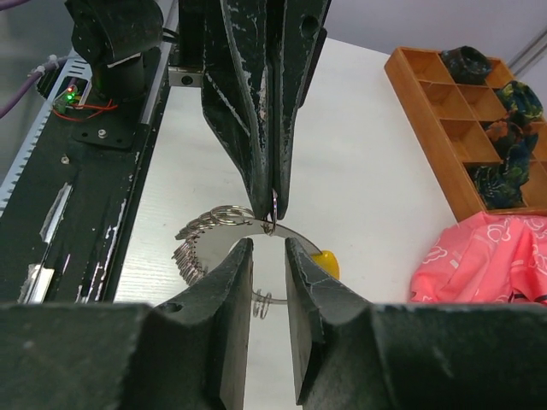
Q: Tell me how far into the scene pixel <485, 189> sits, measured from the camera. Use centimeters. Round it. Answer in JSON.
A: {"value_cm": 48}
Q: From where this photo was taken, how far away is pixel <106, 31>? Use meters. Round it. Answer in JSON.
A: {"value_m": 0.33}
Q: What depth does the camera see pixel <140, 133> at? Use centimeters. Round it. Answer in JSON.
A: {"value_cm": 43}
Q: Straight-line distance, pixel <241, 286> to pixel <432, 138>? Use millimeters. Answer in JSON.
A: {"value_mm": 534}
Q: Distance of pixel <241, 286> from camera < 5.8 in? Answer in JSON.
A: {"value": true}
